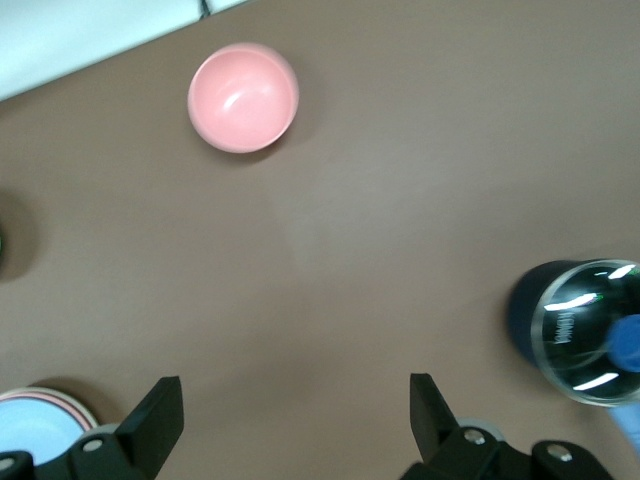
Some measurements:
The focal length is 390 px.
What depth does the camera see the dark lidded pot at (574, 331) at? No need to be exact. Approximately 44 centimeters.
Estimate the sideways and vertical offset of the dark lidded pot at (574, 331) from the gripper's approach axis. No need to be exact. It's 30 centimeters to the right and 7 centimeters down.
